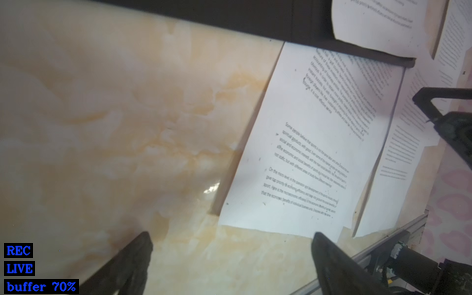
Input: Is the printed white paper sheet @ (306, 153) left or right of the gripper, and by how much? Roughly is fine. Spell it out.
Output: Eight centimetres to the right.
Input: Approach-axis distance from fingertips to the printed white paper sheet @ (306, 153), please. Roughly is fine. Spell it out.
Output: Eight centimetres.
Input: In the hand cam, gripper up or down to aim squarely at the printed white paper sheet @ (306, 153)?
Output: Up.
